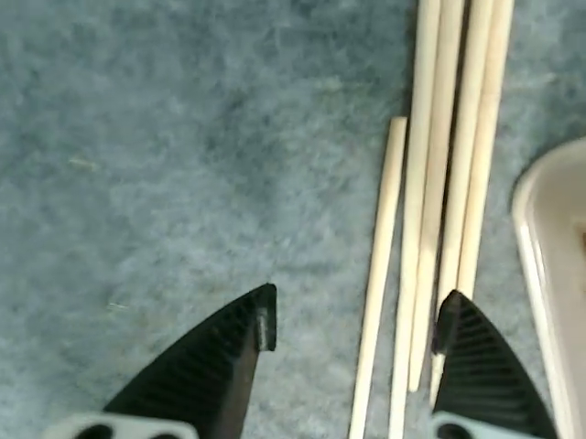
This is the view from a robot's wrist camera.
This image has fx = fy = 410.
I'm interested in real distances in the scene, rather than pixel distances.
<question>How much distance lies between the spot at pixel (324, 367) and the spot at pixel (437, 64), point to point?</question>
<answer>about 11.2 cm</answer>
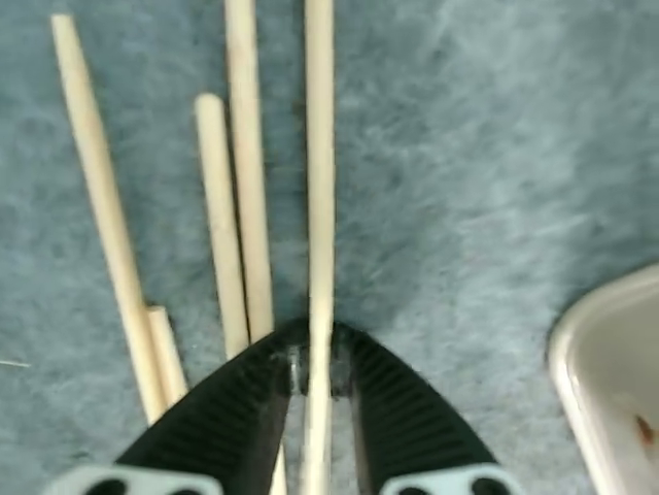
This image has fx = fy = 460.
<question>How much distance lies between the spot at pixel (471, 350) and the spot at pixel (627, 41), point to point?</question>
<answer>about 7.6 cm</answer>
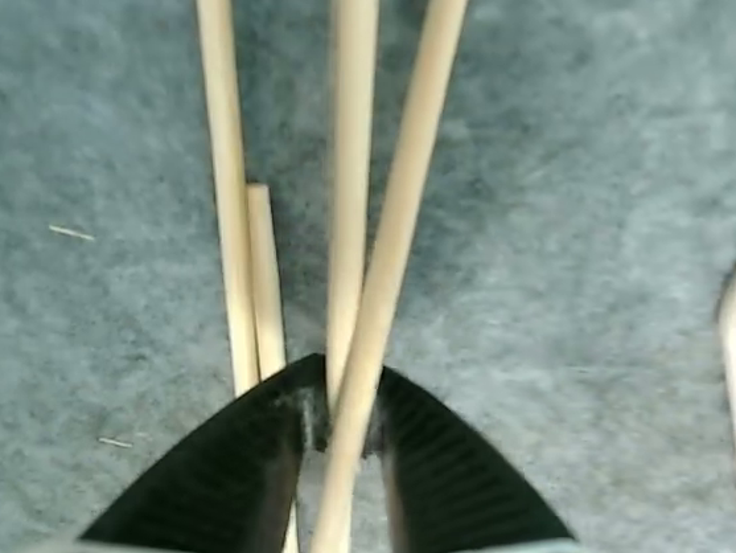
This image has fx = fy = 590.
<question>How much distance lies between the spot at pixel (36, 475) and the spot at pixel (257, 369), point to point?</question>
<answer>about 6.3 cm</answer>
